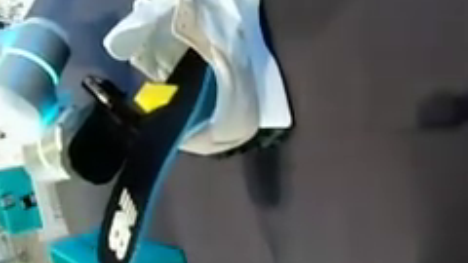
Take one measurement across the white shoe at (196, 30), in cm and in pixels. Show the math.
Real size ≈ 15.3 cm
Edges: (109, 51), (257, 16)
Size in the image = √((257 − 109)² + (51 − 16)²) = 152 px
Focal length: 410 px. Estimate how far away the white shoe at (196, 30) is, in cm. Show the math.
Distance = focal length × real size / size in the image = 410 × 15.3 / 152 = 41.3 cm
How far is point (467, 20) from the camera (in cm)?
25.0
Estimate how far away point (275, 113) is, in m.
0.41
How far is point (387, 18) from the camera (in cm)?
30.7
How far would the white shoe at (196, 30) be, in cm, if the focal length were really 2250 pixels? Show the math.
Distance = focal length × real size / size in the image = 2250 × 15.3 / 152 = 226.5 cm
